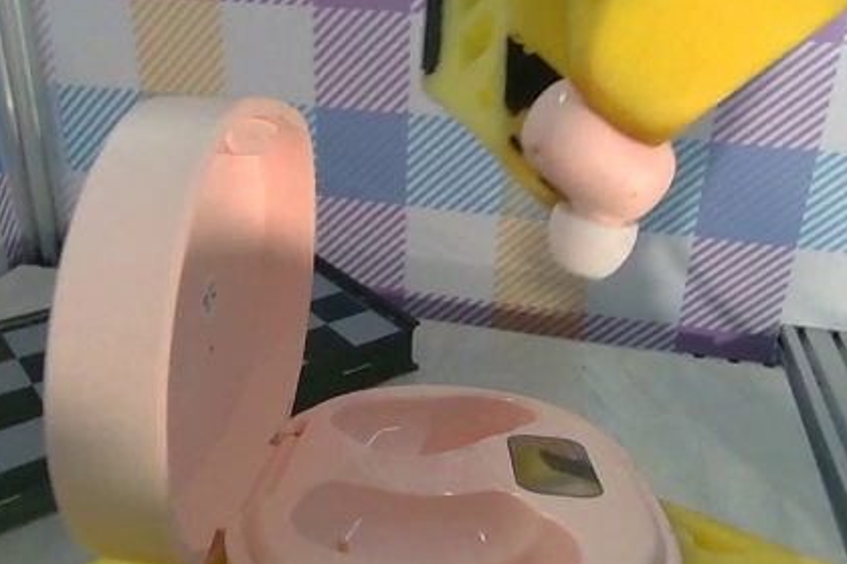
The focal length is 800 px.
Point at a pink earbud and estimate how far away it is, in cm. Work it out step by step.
Location: (609, 176)
Opposite edges: (523, 147), (637, 219)
Span in the image = √((637 - 523)² + (219 - 147)²) = 135 px
Real span ≈ 1.7 cm
Distance = focal length × real span / span in the image = 800 × 1.7 / 135 = 10.1 cm
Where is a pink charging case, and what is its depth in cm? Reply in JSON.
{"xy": [451, 556], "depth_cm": 6.3}
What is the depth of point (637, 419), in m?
0.577
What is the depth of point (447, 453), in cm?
7.9
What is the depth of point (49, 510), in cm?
46.2
